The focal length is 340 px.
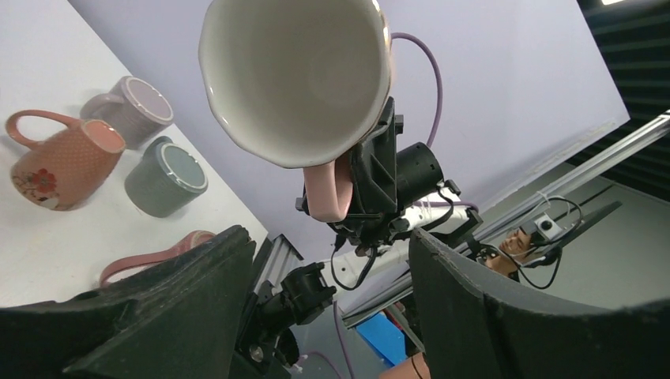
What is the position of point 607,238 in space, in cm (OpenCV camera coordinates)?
(272.4, 45.5, 344.9)

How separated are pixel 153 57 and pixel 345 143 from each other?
32.56 inches

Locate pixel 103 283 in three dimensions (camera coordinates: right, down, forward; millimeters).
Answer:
(-278, 107, 400)

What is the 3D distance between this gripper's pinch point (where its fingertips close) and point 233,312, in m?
0.050

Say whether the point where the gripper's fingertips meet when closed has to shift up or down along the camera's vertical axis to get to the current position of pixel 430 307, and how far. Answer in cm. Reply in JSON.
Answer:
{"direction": "down", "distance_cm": 2.0}

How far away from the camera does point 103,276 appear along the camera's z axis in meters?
0.383

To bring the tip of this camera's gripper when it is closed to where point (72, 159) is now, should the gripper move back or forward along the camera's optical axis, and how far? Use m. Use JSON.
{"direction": "forward", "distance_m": 0.235}

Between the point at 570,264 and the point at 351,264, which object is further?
the point at 570,264

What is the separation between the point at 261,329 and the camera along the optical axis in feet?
1.922

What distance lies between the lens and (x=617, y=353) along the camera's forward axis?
0.039m

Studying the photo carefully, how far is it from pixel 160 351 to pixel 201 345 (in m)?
0.023

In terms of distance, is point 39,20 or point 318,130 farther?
point 39,20

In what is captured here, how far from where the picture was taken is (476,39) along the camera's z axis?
820mm

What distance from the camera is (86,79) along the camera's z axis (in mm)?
610

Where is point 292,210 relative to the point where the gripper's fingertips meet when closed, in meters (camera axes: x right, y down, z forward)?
(-0.117, 0.028, 0.740)

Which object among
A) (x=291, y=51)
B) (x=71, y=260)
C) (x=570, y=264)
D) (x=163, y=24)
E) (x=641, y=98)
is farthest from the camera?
(x=570, y=264)

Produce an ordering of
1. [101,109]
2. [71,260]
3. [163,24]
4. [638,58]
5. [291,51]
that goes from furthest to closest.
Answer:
[638,58] → [163,24] → [101,109] → [71,260] → [291,51]

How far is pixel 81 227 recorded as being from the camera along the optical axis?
16.85 inches

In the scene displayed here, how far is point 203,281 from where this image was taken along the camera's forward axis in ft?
0.320

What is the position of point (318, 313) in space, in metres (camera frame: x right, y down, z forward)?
(-0.036, 0.198, 0.565)

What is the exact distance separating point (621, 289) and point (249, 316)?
3.601 metres

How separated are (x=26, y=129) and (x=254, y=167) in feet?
1.503

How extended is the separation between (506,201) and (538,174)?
0.108 m

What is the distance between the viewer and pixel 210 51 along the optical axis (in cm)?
13.5

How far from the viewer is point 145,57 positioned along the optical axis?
0.784 m

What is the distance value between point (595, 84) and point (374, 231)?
830 mm

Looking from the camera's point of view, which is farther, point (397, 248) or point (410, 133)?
point (410, 133)
